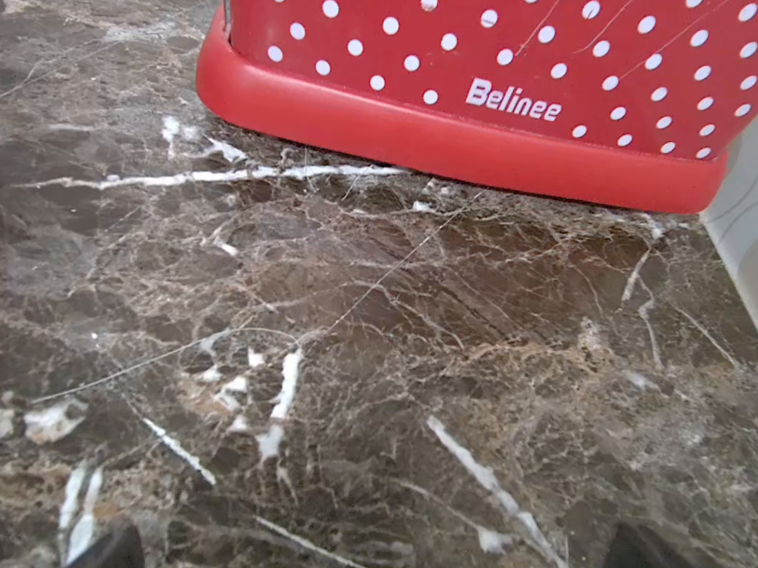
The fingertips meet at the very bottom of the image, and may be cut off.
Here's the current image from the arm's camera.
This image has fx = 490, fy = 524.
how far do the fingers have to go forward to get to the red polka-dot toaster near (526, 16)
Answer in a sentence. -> The red polka-dot toaster near (526, 16) lies ahead of the gripper tips, along the gripper axis, by 155 mm.
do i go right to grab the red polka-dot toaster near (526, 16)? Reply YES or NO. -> YES.
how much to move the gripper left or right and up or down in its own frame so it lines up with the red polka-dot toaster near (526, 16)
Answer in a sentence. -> It's 58 mm right and 87 mm up in the gripper's frame.
